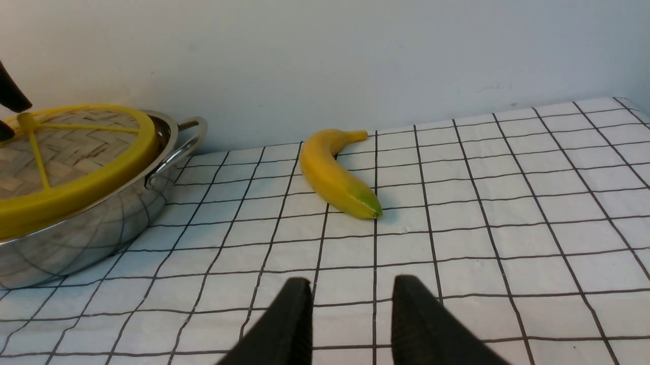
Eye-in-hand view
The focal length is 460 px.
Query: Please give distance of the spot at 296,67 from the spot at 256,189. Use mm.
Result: About 147 millimeters apart.
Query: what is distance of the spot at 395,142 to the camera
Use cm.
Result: About 53.4 centimeters from the camera.
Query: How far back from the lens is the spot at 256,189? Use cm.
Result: 49.8 centimeters.
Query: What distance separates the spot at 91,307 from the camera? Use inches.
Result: It's roughly 15.0 inches from the lens.
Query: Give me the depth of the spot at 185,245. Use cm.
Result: Roughly 43.3 centimeters from the viewpoint.
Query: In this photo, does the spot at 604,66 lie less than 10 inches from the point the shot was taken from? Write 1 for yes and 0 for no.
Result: 0
